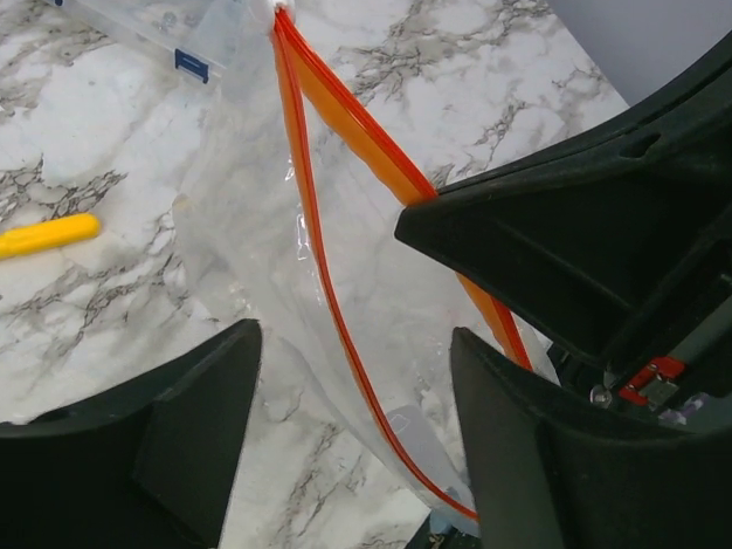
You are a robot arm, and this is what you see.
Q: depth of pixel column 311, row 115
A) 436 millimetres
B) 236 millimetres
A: A
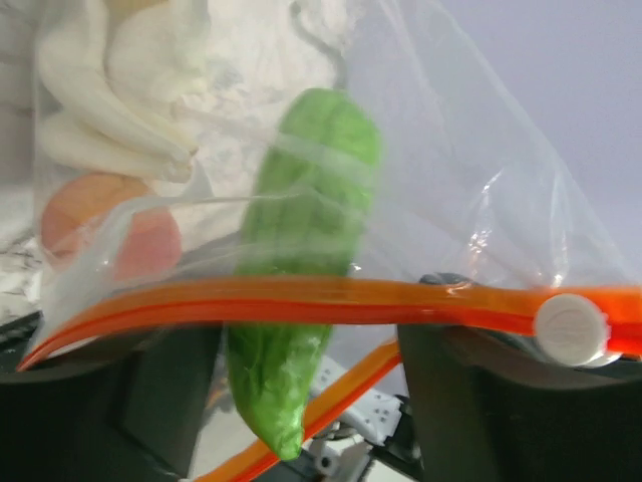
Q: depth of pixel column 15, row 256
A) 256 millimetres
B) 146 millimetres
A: A
